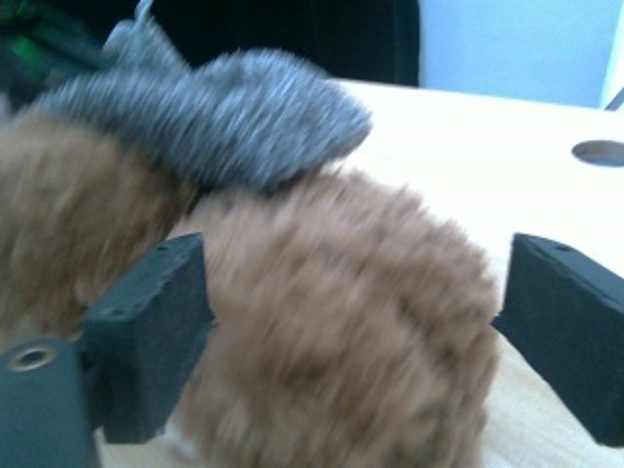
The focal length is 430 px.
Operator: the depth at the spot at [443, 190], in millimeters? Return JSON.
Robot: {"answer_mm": 340}
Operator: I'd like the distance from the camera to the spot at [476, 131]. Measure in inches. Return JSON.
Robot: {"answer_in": 16.2}
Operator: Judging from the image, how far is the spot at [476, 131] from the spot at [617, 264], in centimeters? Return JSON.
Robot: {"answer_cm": 20.2}
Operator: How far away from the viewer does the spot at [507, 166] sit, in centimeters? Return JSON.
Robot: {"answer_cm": 35.2}
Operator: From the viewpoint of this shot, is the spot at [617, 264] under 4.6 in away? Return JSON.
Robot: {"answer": false}
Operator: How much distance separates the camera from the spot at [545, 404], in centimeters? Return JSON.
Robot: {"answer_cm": 18.9}
